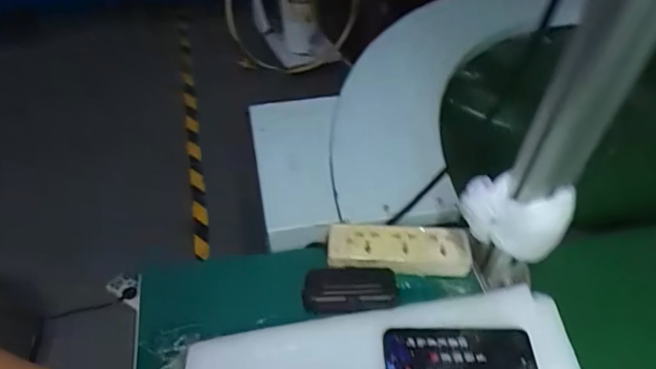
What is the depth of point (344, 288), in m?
0.55
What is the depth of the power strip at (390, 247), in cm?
59.9
